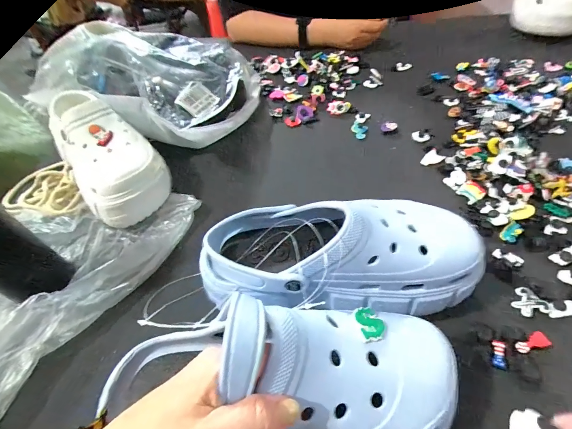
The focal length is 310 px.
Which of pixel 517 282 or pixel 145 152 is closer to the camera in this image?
pixel 517 282

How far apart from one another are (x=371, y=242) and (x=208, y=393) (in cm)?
15.5

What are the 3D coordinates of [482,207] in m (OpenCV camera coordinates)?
(0.243, -0.008, 0.378)

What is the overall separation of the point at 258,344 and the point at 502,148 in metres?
0.437

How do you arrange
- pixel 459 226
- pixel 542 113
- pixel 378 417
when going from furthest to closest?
pixel 542 113
pixel 459 226
pixel 378 417

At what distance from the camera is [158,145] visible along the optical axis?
0.461 metres

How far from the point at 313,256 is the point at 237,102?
1.272ft

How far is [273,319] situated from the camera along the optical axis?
193mm

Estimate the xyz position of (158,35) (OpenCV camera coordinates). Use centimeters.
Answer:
(-20.6, -28.8, 49.4)

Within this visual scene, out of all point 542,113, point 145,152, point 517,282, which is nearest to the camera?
point 517,282

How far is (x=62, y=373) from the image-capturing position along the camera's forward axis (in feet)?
1.024

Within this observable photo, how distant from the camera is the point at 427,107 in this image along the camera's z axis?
538 millimetres

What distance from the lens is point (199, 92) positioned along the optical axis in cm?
44.8

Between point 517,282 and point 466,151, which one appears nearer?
point 517,282

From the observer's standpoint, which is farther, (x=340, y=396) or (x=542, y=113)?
(x=542, y=113)

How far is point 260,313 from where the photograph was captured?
0.619ft

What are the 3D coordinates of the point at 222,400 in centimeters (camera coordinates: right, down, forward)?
(-3.4, 10.0, 16.5)

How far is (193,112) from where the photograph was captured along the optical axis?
0.426 m

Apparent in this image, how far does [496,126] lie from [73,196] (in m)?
0.633

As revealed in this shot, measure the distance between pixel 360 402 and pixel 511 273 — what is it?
0.770 feet

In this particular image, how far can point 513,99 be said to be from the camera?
488mm

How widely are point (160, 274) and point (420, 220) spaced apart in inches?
11.79

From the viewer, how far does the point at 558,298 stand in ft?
0.994
